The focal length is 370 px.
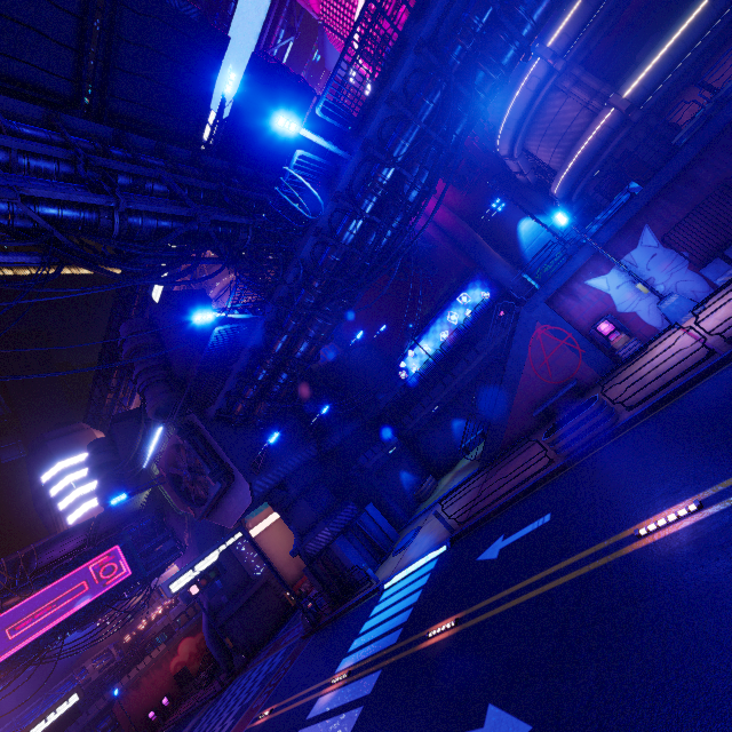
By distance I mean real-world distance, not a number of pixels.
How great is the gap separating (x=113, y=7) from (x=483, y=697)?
64.8ft

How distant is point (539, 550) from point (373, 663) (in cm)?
650

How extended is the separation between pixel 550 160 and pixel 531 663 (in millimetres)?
25137

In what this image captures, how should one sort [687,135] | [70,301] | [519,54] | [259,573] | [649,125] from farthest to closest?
1. [70,301]
2. [259,573]
3. [649,125]
4. [687,135]
5. [519,54]

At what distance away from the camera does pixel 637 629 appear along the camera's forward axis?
527 centimetres

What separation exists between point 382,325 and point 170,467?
22.4m

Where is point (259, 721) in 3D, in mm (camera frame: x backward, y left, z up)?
(-15469, 4520, -15010)

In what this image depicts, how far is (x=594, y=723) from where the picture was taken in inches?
184

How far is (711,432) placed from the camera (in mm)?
7574

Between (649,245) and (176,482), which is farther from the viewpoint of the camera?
(176,482)

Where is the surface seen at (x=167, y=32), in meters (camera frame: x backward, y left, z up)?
(-12.30, 6.67, 11.21)

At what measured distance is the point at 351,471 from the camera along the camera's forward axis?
26.2m

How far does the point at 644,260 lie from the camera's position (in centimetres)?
1481

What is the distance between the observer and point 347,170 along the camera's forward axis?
42.5 feet

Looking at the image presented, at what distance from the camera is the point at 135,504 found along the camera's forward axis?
3133 centimetres

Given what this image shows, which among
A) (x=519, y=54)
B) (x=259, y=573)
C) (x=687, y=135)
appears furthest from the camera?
(x=259, y=573)

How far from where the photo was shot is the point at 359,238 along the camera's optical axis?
15555mm

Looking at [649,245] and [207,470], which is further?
[207,470]

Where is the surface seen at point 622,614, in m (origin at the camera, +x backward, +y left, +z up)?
(-5.68, -3.98, -3.86)

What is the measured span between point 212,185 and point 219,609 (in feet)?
119

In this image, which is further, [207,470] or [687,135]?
[207,470]

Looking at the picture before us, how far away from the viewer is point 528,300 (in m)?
17.2

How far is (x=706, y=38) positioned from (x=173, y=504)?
1768 inches
